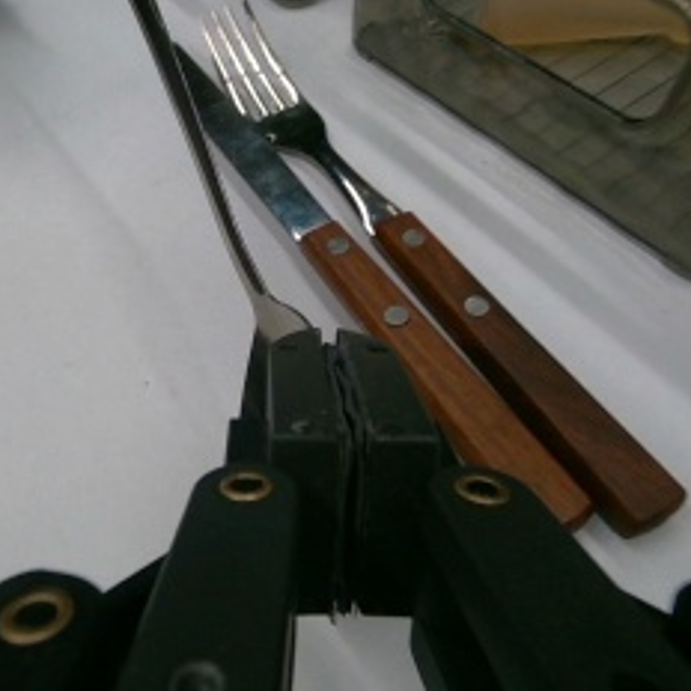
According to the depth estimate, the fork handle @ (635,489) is 0.134 metres from the camera.
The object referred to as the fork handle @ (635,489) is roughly 0.096 metres long.
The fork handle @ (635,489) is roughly 0.014 metres across.
